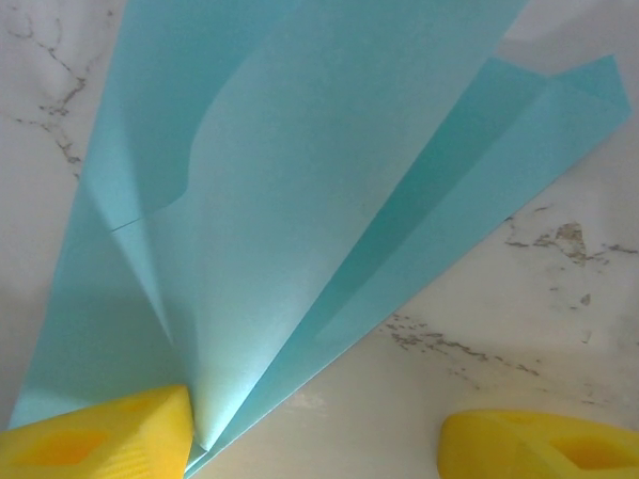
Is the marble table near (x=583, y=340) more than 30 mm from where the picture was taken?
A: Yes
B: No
A: Yes
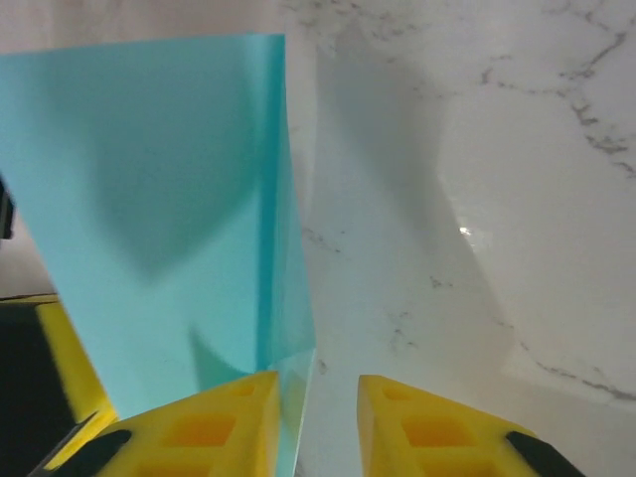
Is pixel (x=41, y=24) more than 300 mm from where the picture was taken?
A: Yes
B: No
A: Yes
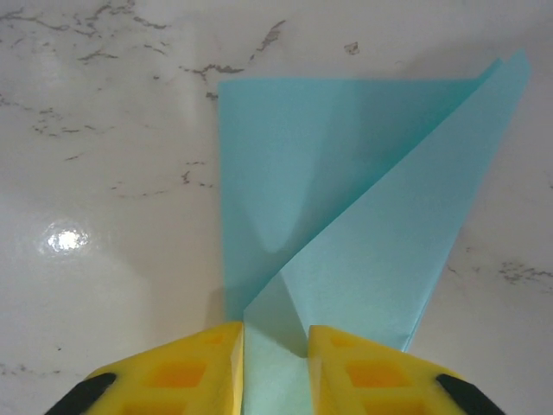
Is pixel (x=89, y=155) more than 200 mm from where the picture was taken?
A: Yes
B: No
B: No
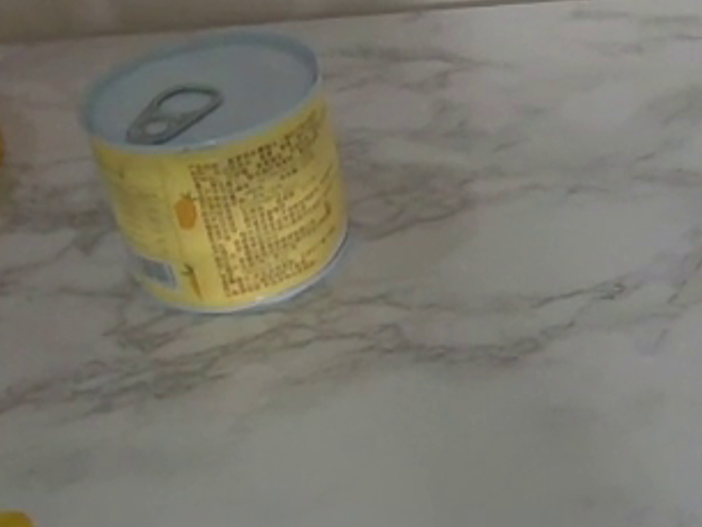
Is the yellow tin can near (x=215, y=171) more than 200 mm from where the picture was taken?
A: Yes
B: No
A: Yes
